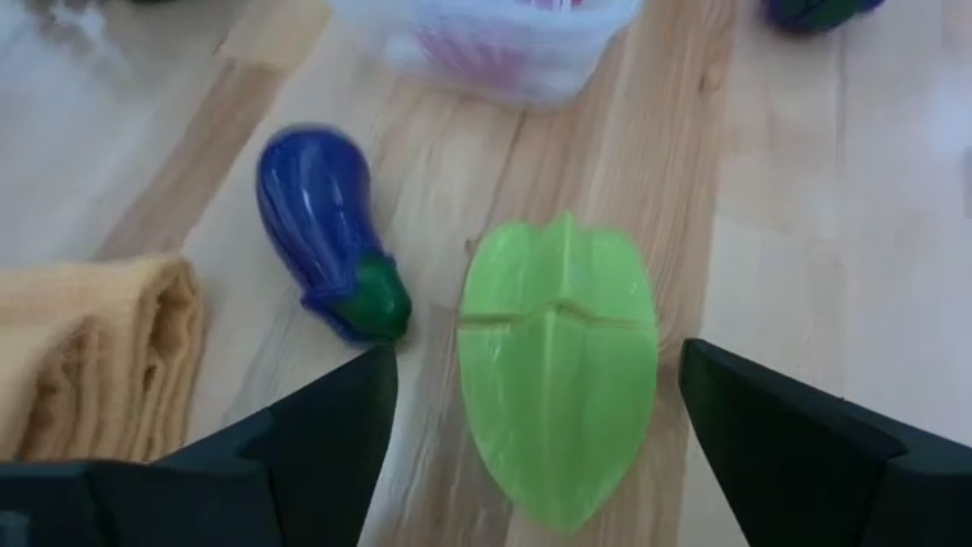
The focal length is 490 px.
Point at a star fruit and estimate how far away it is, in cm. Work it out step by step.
Pixel: (558, 365)
Opposite edges: (460, 373), (656, 373)
Size in the image = 656 - 460 = 196 px
Real size: about 4.7 cm
Depth = focal length * real size / size in the image = 490 * 4.7 / 196 = 11.8 cm
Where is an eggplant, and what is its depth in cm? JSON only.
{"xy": [327, 228], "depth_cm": 14.1}
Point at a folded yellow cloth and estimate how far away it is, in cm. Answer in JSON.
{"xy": [91, 350], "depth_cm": 12.5}
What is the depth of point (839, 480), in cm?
6.3
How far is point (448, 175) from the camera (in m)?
0.182
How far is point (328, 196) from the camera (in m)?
0.145
